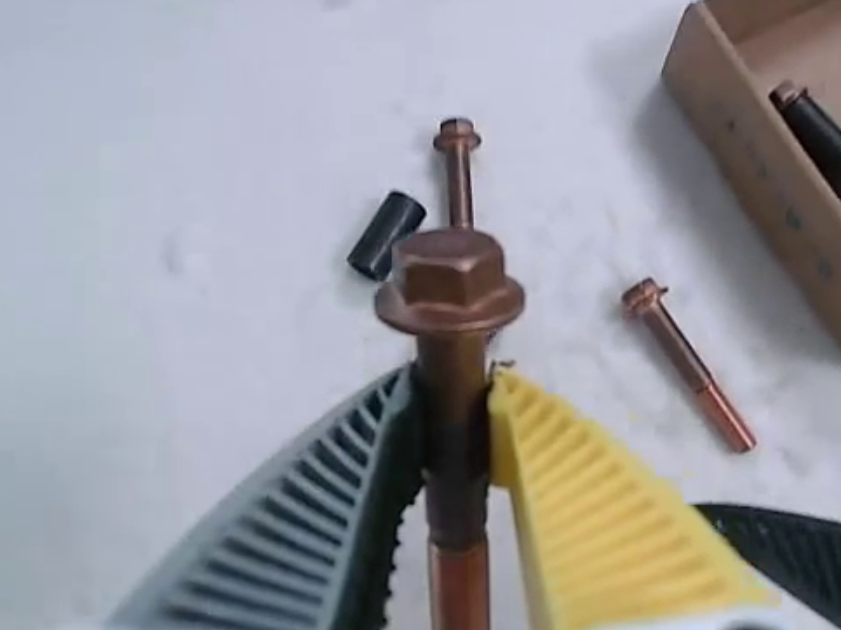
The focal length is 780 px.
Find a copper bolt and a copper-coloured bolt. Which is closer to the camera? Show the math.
Copper bolt: at (641, 301), depth ≈ 30.6 cm
Copper-coloured bolt: at (451, 293), depth ≈ 11.0 cm
Comparison: 11.0 < 30.6
Closer: copper-coloured bolt
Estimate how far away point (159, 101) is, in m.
0.348
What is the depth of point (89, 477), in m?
0.293
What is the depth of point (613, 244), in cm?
32.8
